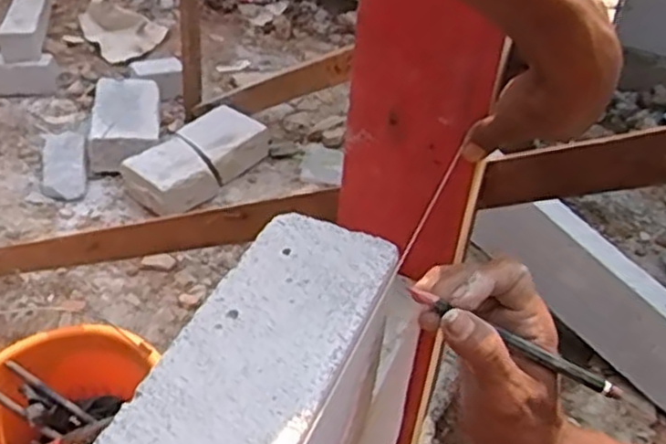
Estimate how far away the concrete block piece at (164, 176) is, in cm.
136.9
